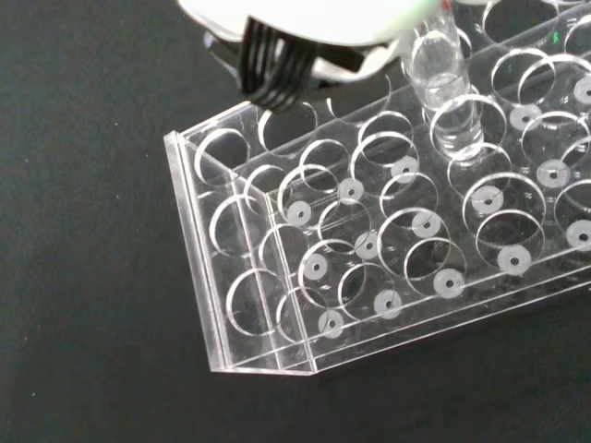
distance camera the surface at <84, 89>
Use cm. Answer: 30.9 centimeters
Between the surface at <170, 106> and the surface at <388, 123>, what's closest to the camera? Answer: the surface at <388, 123>
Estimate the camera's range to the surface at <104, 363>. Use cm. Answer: 26.1 centimeters
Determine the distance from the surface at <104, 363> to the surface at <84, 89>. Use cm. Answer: 14.8 centimeters
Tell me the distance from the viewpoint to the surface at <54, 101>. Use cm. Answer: 31.5 centimeters
